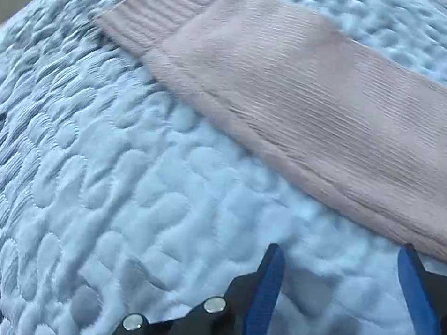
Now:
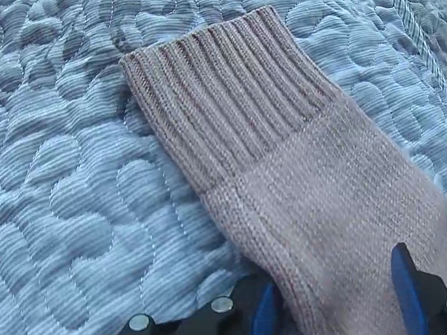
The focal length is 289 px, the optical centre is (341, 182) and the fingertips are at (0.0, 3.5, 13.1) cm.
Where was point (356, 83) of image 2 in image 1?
out of view
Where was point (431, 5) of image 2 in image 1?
out of view
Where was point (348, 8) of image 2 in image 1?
out of view
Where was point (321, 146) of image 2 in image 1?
[217, 14]
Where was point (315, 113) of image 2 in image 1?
[211, 1]
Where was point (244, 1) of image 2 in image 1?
out of view
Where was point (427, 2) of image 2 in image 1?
out of view
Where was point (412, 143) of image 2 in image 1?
out of view
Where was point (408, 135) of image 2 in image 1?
out of view
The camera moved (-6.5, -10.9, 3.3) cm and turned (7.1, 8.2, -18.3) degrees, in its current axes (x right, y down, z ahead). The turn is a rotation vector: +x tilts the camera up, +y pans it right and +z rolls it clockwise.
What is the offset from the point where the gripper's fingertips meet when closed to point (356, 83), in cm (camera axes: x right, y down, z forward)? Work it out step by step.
Match in image 1: out of view, so can't triangulate
Depth ≈ 16.7 cm
Right of the camera ≈ 1.0 cm
Down from the camera ≈ -5.9 cm
Offset = (right, down, depth) - fingertips = (1.0, -5.9, 16.7) - (0.0, 3.5, 13.1) = (1.0, -9.4, 3.6) cm
Between the fingers? no
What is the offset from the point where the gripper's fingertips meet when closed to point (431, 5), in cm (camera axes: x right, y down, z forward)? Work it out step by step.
Match in image 1: out of view, so can't triangulate
Depth ≈ 24.7 cm
Right of the camera ≈ 9.4 cm
Down from the camera ≈ -18.3 cm
Offset = (right, down, depth) - fingertips = (9.4, -18.3, 24.7) - (0.0, 3.5, 13.1) = (9.4, -21.8, 11.6) cm
Between the fingers? no
